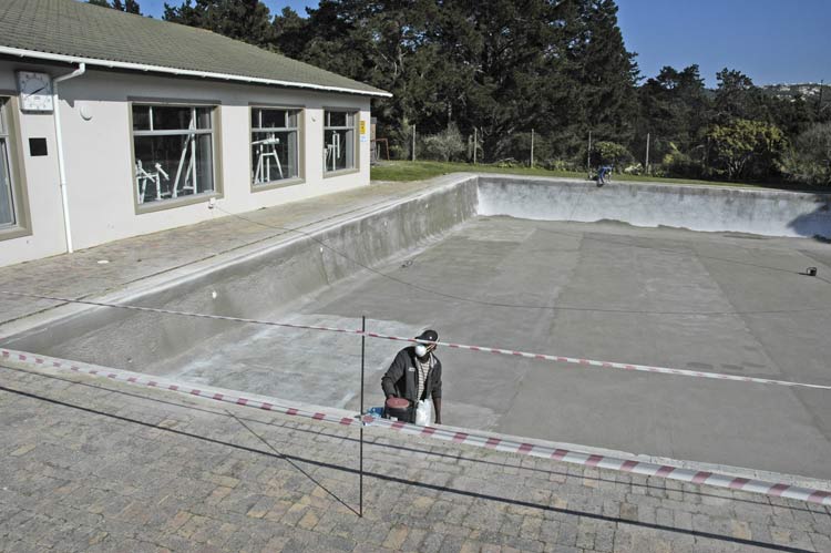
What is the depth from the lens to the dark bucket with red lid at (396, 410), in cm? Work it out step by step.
Edges: (384, 409), (411, 409)
Actual span across the line of sight: about 25.4 cm
Span in the image = 411 - 384 = 27 px
Focal length: about 720 px
Depth = focal length * actual span / span in the image = 720 * 25.4 / 27 = 677.3 cm
